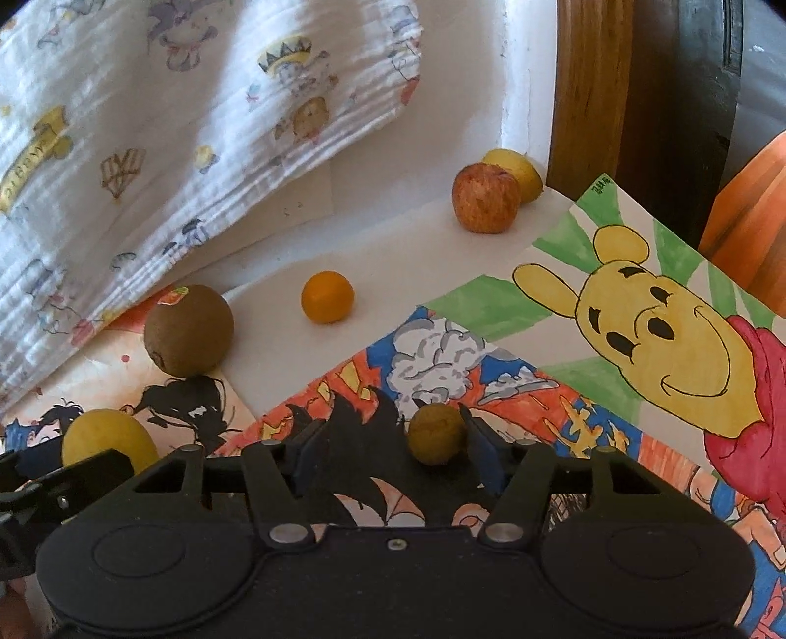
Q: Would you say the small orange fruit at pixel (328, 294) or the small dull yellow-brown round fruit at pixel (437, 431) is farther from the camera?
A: The small orange fruit is deeper.
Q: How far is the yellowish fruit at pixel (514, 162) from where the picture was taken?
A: Depth: 312 mm.
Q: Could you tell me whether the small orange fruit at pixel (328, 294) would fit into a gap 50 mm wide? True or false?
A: true
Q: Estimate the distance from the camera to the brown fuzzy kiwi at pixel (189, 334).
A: It's roughly 188 mm from the lens.
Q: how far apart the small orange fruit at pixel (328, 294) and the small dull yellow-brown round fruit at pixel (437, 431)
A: Best guess: 115 mm.
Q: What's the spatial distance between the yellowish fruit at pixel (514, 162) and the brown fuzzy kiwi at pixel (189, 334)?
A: About 311 mm.
